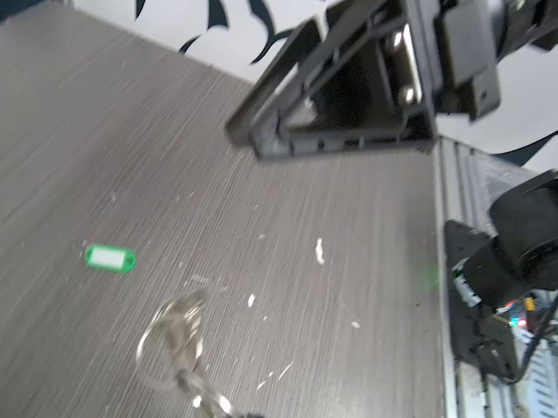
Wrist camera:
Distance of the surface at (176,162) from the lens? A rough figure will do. 46 cm
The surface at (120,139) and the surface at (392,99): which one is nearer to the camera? the surface at (392,99)
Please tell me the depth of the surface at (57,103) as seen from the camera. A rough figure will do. 46 cm
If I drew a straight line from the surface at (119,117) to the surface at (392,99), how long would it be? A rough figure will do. 42 cm
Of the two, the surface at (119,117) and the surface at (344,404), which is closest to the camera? the surface at (344,404)
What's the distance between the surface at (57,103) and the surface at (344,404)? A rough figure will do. 49 cm
